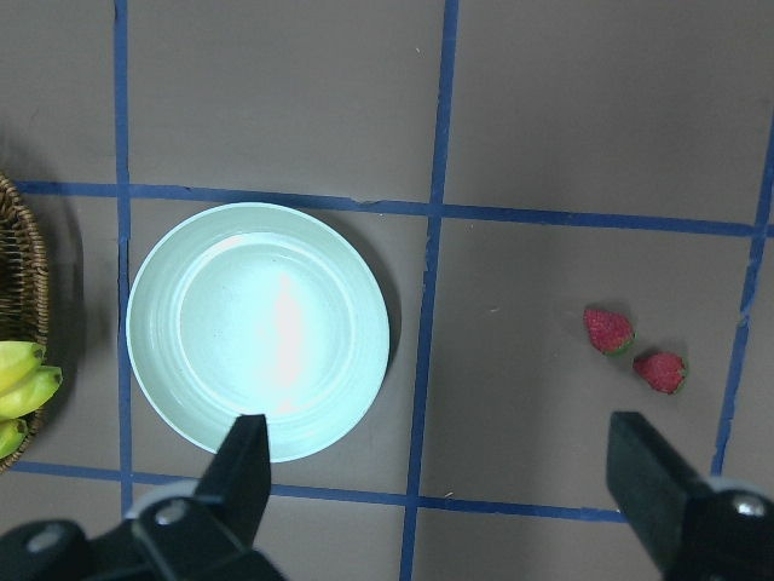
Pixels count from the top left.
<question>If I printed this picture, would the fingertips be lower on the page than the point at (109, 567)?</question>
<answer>no</answer>
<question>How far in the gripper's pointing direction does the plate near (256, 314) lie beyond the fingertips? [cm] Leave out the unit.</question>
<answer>27.0</answer>
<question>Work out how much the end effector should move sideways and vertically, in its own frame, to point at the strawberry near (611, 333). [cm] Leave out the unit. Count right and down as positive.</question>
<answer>+13.6, +4.4</answer>
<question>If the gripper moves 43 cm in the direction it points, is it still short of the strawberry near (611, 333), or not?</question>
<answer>no</answer>
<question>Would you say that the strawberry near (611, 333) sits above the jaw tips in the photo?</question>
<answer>yes</answer>
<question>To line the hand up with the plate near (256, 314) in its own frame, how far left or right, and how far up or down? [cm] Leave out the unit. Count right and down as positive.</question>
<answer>-12.5, +3.8</answer>
